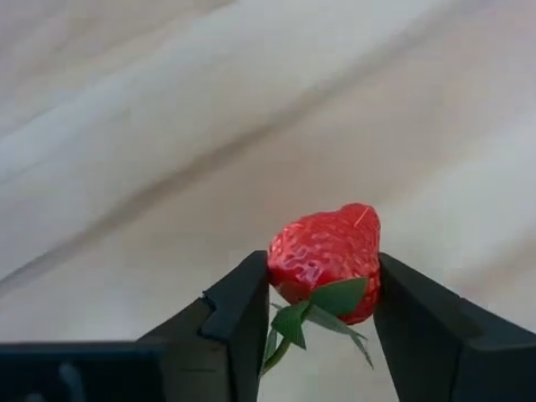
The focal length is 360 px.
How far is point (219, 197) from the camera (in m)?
0.127
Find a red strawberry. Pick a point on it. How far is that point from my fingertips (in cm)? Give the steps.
Where the fingertips would meet: at (319, 267), depth ≈ 11.0 cm
Red strawberry: at (323, 250), depth ≈ 8.8 cm
Ahead = object depth − fingertip depth = 8.8 − 11.0 = -2.2 cm
Right of the fingertips ≈ -0.1 cm
Down from the fingertips ≈ -0.8 cm
Total distance = √(ahead² + right² + down²) = √((-2.2)² + (-0.1)² + (-0.8)²) = 2.3 cm
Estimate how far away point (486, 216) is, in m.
0.139
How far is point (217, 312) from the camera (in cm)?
6.8
